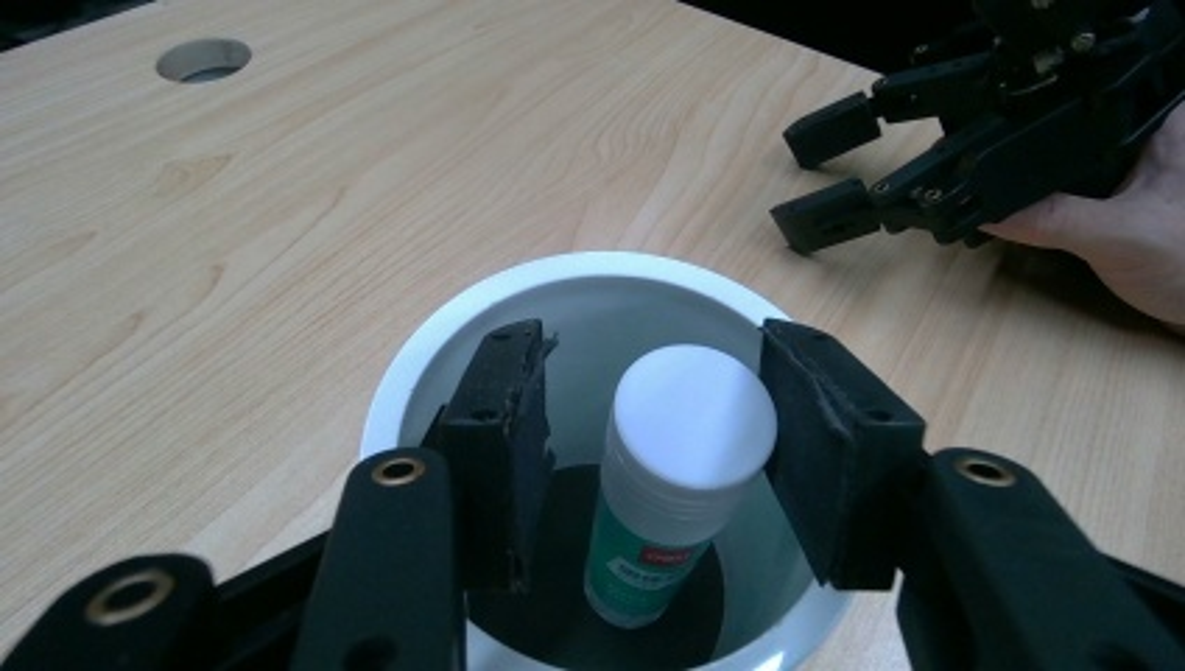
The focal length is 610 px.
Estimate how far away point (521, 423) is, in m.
0.080
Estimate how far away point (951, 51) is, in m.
0.256
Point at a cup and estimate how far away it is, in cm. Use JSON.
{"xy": [624, 303], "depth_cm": 13.2}
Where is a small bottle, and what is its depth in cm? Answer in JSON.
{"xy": [694, 420], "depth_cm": 8.6}
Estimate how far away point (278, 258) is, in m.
0.252
